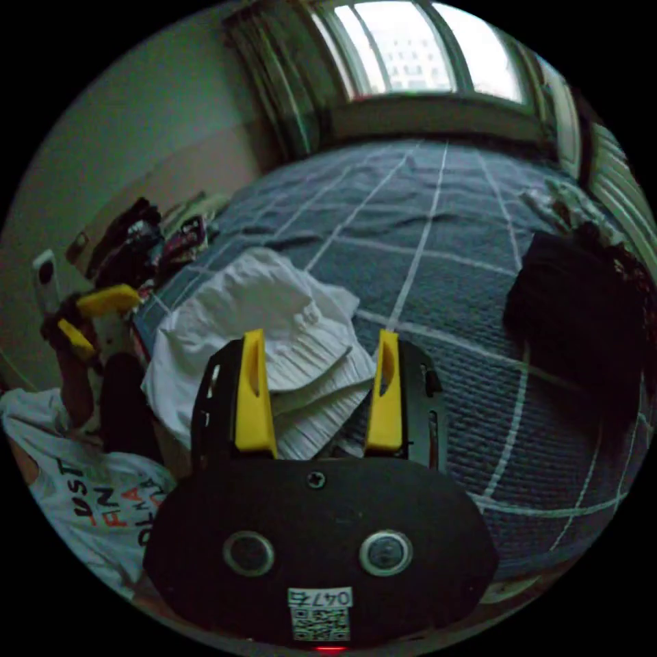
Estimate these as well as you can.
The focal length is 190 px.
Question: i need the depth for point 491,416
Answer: ~159 mm

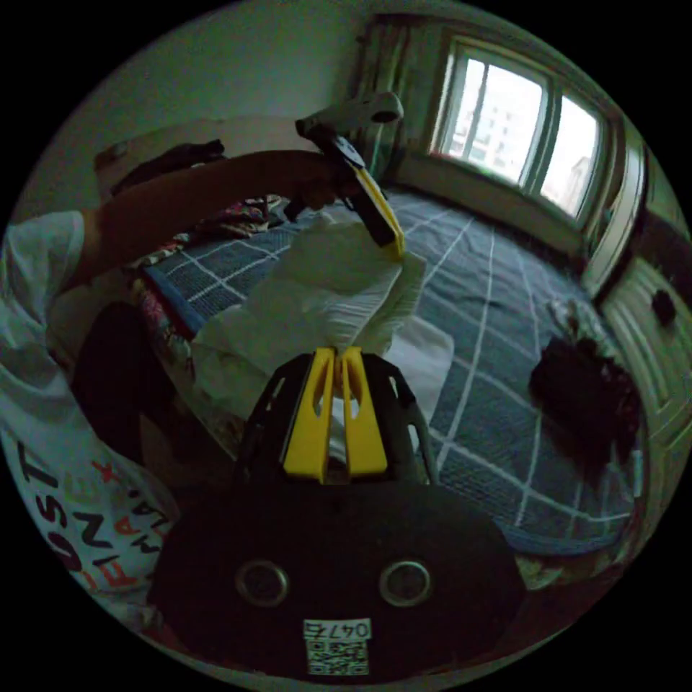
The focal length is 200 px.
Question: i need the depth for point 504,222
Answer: ~1277 mm

